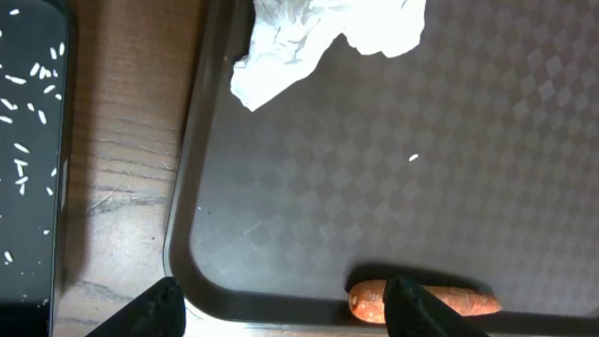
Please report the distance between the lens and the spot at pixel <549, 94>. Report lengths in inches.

10.7 in.

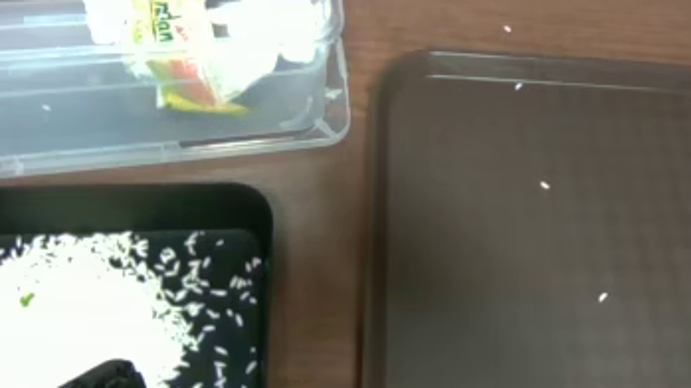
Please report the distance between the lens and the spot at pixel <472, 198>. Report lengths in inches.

16.3 in.

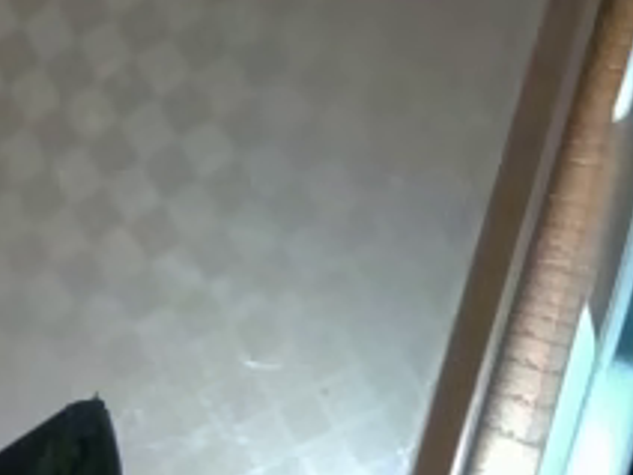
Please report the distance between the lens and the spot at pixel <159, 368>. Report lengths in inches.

10.9 in.

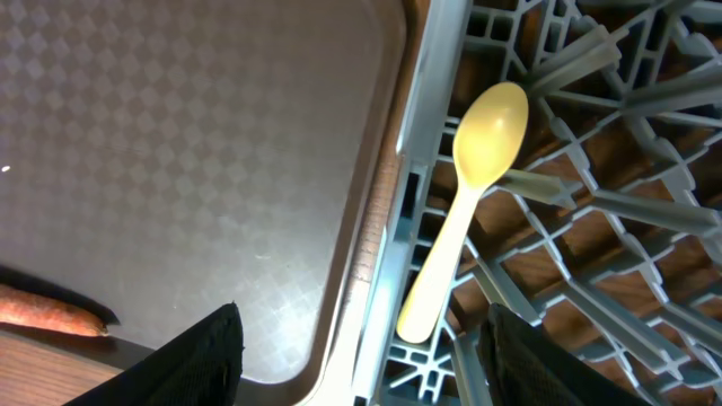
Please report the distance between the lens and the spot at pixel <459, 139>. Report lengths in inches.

7.4 in.

